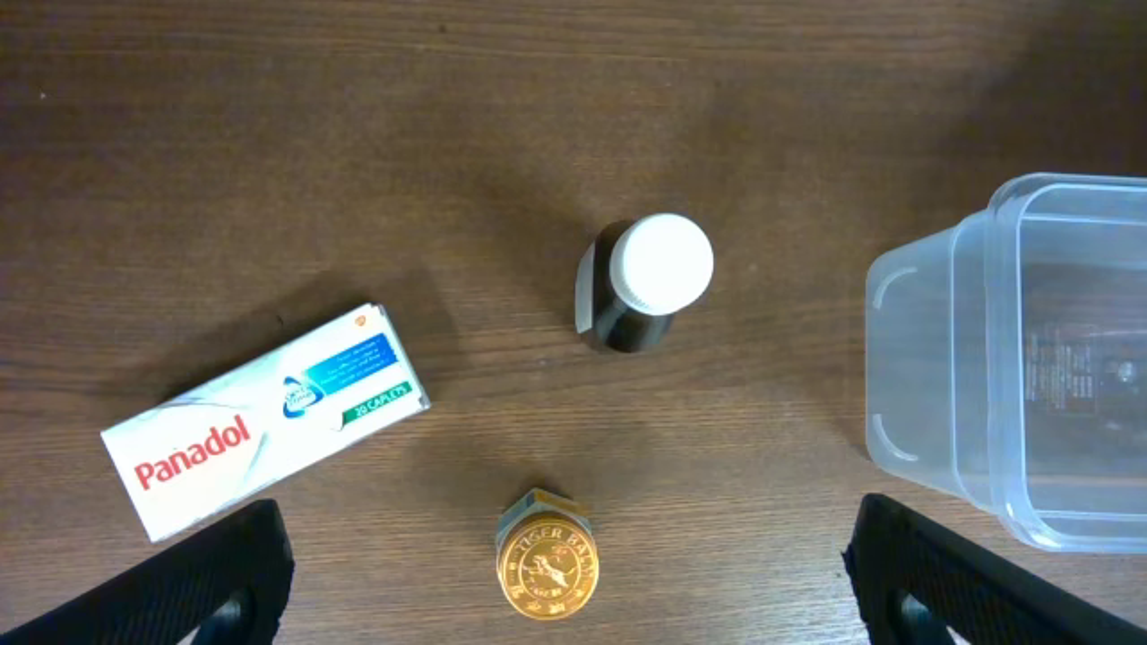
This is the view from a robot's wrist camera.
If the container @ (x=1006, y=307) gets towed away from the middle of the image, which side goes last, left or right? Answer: left
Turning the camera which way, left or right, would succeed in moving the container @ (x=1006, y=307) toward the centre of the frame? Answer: right
